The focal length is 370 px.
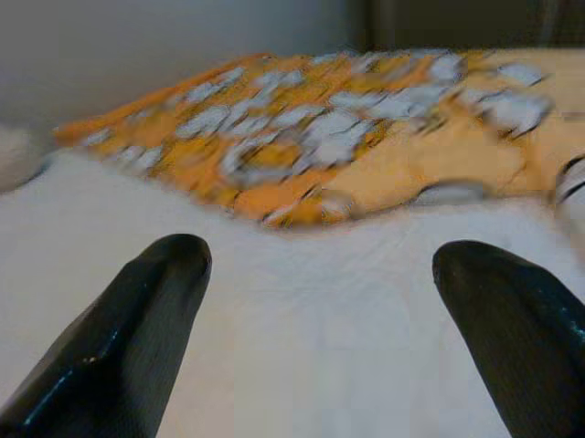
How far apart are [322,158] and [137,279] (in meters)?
0.55

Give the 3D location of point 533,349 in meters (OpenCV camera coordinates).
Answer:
(0.041, 0.023, 0.065)

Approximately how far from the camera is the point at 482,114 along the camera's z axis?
0.53 m

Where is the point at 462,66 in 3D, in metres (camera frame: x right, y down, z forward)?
(0.362, -0.339, 0.810)

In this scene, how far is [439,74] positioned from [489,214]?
0.49m

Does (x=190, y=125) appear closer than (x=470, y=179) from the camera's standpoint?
No

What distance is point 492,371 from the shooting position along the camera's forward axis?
0.259ft

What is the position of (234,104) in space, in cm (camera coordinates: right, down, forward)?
(-16.0, -29.3, 93.4)

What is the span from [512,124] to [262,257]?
1.203ft

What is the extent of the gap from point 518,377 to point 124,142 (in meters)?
0.93

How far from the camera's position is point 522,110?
490 mm

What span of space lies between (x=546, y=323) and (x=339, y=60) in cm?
111.4

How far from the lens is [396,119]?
68.6 cm

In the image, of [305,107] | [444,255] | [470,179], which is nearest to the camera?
[444,255]

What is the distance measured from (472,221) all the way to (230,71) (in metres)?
0.99

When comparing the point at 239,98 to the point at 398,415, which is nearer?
the point at 398,415

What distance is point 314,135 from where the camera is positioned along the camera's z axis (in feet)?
2.27

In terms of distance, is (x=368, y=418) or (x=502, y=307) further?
(x=368, y=418)

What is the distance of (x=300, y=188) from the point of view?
544mm

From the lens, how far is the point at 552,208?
0.41 metres

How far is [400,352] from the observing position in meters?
0.33

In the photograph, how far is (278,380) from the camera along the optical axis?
12.84 inches

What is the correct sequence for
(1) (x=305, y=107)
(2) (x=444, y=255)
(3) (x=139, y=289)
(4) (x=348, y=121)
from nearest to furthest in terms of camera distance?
(3) (x=139, y=289)
(2) (x=444, y=255)
(4) (x=348, y=121)
(1) (x=305, y=107)
